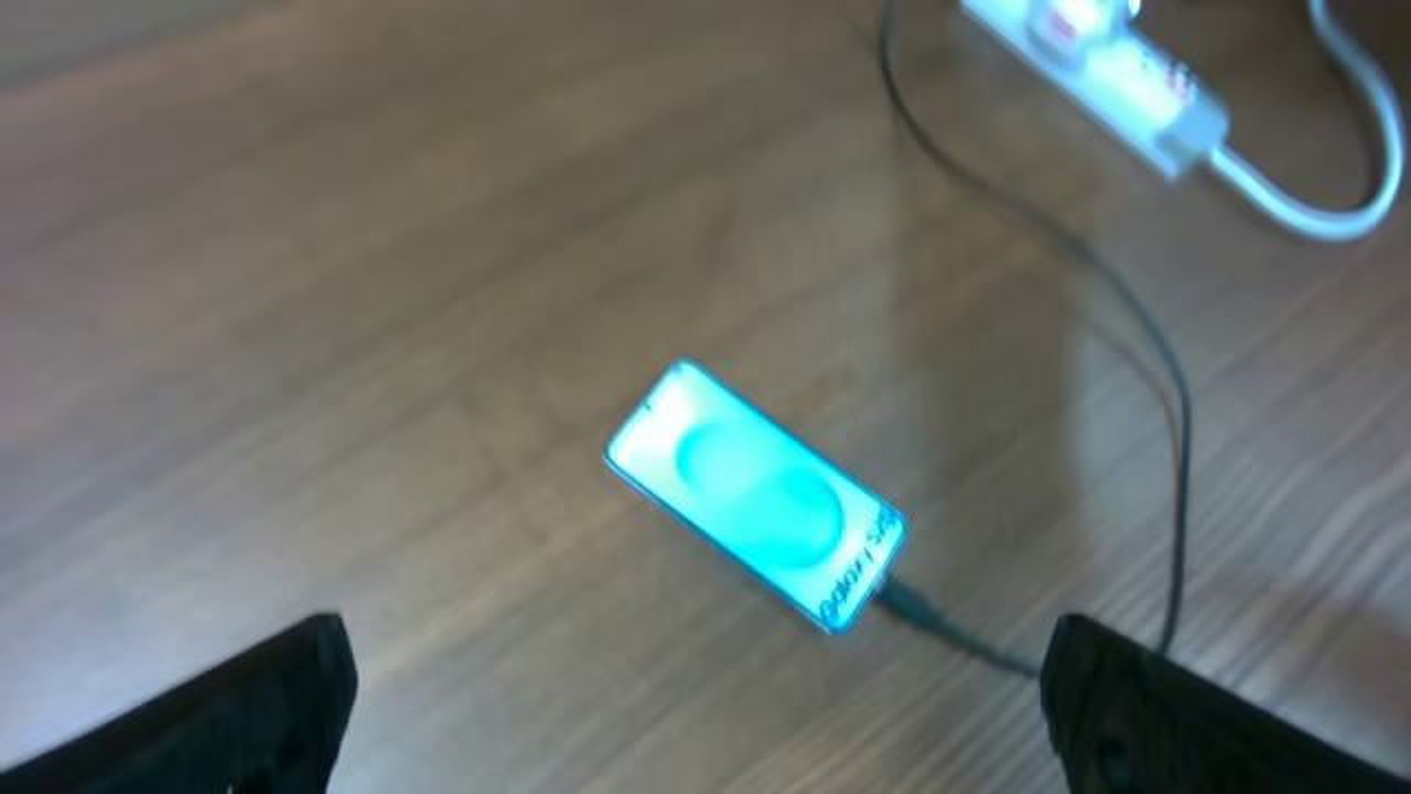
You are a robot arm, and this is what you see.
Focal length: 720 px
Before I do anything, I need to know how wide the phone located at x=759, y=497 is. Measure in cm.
About 6.7 cm.
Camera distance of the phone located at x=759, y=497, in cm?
About 35.2 cm.
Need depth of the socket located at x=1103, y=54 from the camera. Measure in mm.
About 479 mm.
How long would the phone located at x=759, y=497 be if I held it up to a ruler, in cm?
About 14.8 cm.
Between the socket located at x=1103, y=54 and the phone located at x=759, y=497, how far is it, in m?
About 0.393 m.
